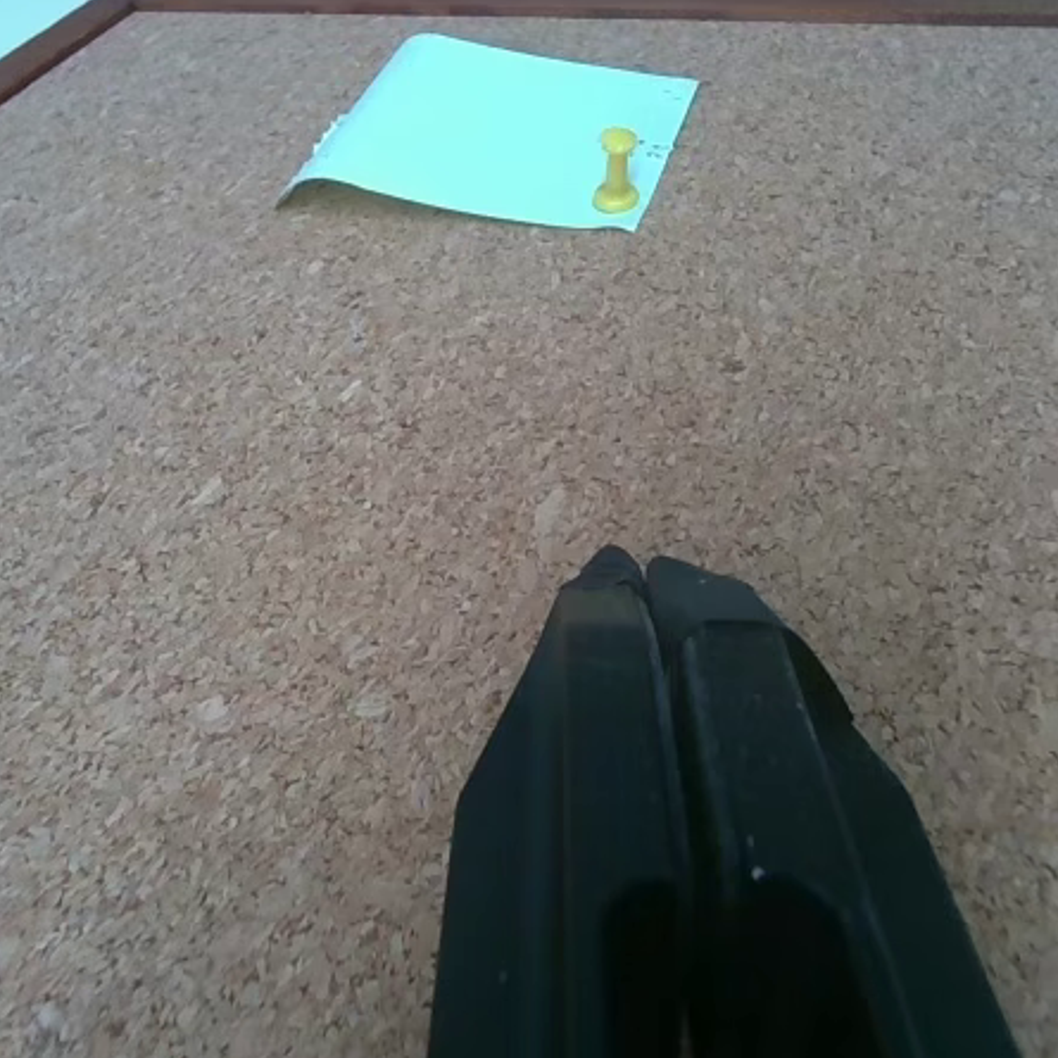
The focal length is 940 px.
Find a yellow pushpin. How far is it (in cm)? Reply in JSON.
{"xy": [616, 174], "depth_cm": 16.0}
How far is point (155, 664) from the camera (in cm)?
11.2
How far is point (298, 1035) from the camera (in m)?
0.084
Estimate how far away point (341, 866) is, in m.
0.093
